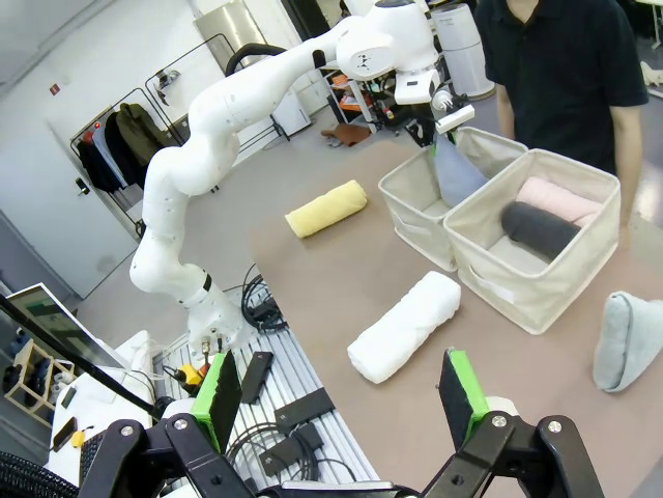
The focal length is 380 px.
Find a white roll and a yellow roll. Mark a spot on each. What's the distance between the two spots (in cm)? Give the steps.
White roll: at (404, 325), depth ≈ 60.9 cm
Yellow roll: at (326, 208), depth ≈ 96.9 cm
Offset in the image plane ≈ 27.6 cm
Depth offset = 96.9 − 60.9 = 36.0 cm
Distance = √(offset in the image plane² + depth offset²) = √(27.6² + 36.0²) = 45.4 cm
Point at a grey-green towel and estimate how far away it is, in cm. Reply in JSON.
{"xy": [624, 338], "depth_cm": 35.3}
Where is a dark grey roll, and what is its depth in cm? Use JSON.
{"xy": [538, 229], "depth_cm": 62.0}
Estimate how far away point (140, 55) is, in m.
3.12
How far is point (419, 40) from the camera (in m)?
0.55
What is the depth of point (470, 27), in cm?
262.5
